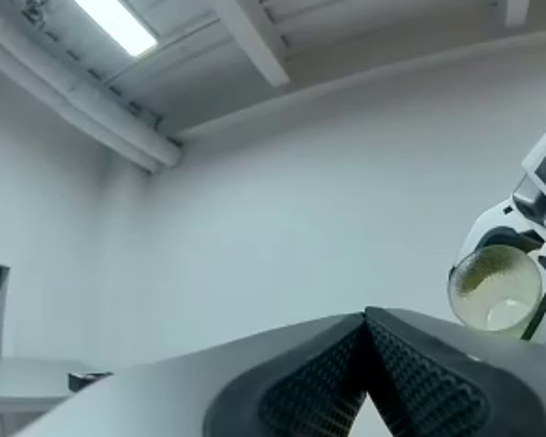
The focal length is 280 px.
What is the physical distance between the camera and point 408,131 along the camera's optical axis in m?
1.398

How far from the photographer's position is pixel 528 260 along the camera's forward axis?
176 millimetres

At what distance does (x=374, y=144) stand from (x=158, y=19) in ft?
5.239

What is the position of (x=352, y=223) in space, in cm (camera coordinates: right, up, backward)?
(41.1, -3.2, -146.0)

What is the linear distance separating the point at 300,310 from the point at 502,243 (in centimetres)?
136.2

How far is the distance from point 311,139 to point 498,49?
133.2 centimetres

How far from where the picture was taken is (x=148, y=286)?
2.221 metres

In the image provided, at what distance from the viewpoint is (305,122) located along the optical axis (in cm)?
182.9

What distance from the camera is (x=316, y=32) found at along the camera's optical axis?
5.127ft

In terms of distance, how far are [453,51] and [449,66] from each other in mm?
122

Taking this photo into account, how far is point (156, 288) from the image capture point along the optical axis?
216.6cm

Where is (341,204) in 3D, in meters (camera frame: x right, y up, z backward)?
(0.367, 0.072, -1.523)

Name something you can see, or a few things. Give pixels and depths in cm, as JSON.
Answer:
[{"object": "cup", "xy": [496, 286], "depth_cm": 20.9}]

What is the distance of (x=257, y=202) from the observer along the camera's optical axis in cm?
185.5

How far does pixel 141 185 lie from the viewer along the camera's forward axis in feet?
8.397

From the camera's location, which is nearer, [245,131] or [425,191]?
[425,191]
